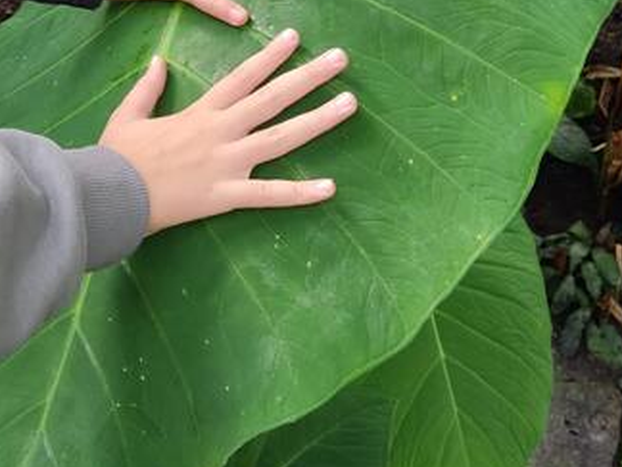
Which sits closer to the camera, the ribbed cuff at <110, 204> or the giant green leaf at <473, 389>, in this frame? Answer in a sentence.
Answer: From the camera's viewpoint, the closer of the ribbed cuff at <110, 204> and the giant green leaf at <473, 389> is the ribbed cuff.
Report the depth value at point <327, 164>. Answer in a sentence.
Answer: Measured from the camera, point <327, 164> is 37.0 in away.
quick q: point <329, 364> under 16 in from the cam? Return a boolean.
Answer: false
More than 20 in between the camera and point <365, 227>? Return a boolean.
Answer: true
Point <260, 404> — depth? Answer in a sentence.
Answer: Point <260, 404> sits 35.2 in from the camera.
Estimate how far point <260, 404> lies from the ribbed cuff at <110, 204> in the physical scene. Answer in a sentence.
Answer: The real-world distance between the ribbed cuff at <110, 204> and point <260, 404> is approximately 6.0 in.
